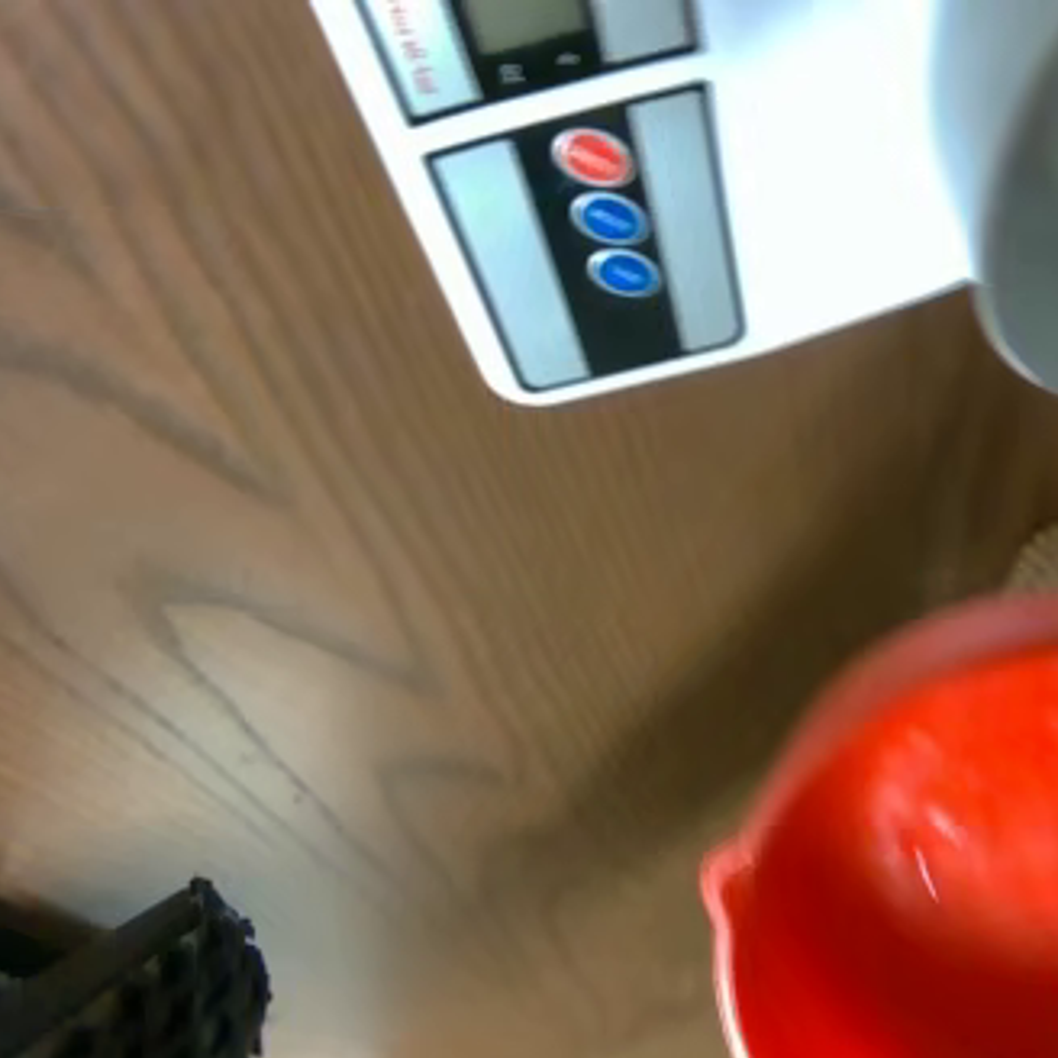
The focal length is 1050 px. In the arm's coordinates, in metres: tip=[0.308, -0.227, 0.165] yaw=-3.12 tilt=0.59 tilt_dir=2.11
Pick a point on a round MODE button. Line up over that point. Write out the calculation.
Round MODE button: at (588, 156)
Going straight down, the gripper lands at: (374, 66)
Gap right in the picture ≈ 0.036 m
Gap up in the picture ≈ -0.022 m
Picture right, in the arm's axes = (cos(yaw), sin(yaw)) = (cos(-3.12), sin(-3.12)) = (-1.000, -0.022)
Picture up, in the arm's axes = (-sin(yaw), cos(yaw)) = (0.022, -1.000)
Move = gap right × picture right + gap up × picture up = 0.036 × (-1.000, -0.022) + (-0.022) × (0.022, -1.000) = (-0.036, 0.021) m
New position = tip + move = (0.308, -0.227) + (-0.036, 0.021) = (0.272, -0.206) m
Length of the move = √((-0.036)² + 0.021²) = 0.042 m
Lined up to begin with (within 0.02 m)? 0.042 ≥ 0.02, so no
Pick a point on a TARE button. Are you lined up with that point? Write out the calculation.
TARE button: at (611, 220)
Going straight down, the gripper lands at: (374, 66)
Gap right in the picture ≈ 0.039 m
Gap up in the picture ≈ -0.037 m
Picture right, in the arm's axes = (cos(yaw), sin(yaw)) = (cos(-3.12), sin(-3.12)) = (-1.000, -0.022)
Picture up, in the arm's axes = (-sin(yaw), cos(yaw)) = (0.022, -1.000)
Move = gap right × picture right + gap up × picture up = 0.039 × (-1.000, -0.022) + (-0.037) × (0.022, -1.000) = (-0.040, 0.036) m
New position = tip + move = (0.308, -0.227) + (-0.040, 0.036) = (0.268, -0.191) m
Length of the move = √((-0.040)² + 0.036²) = 0.054 m
Lined up (within 0.02 m)? 0.054 ≥ 0.02, so no
